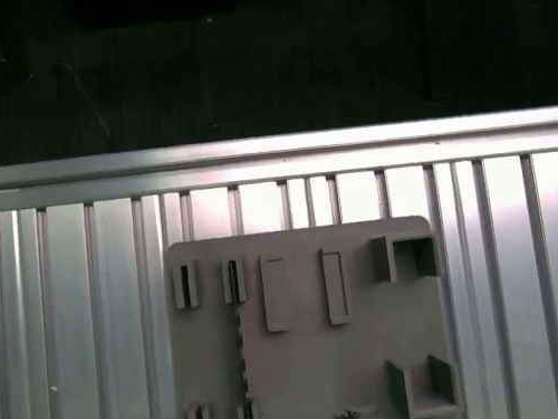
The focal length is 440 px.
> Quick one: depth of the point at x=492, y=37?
Close to 1216 mm.
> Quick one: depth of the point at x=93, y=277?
Close to 341 mm.
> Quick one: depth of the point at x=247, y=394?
Close to 334 mm.
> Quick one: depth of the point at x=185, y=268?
Close to 338 mm.
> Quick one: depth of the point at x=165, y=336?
Close to 339 mm.
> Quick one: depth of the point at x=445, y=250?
Close to 367 mm.
